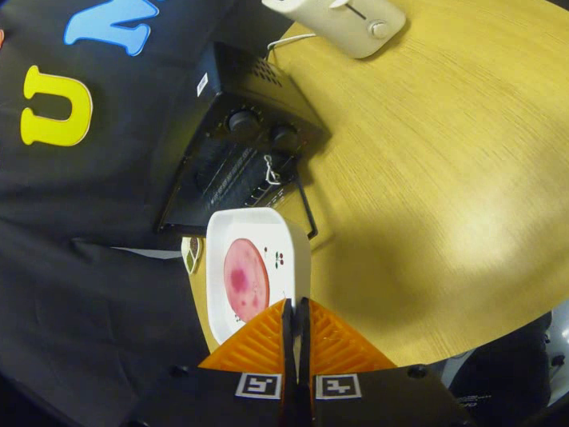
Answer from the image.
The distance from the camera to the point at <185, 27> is 453 millimeters.
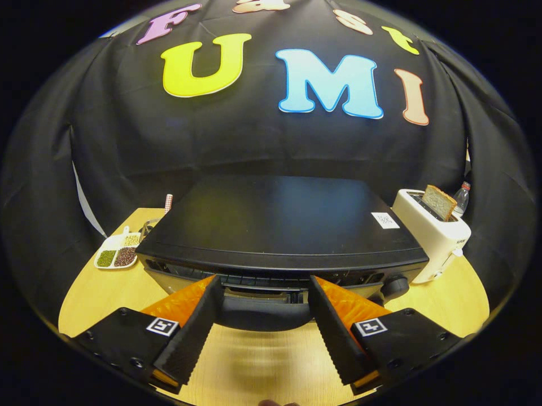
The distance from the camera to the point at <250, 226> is 193 millimeters.
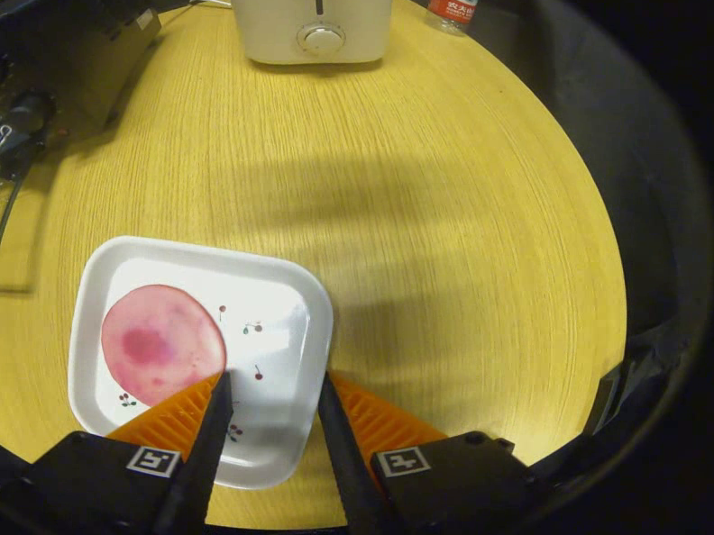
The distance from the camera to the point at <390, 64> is 211 millimeters.
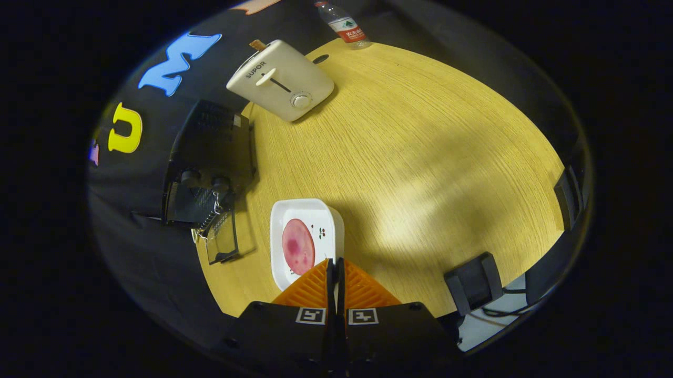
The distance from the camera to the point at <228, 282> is 315 millimeters.
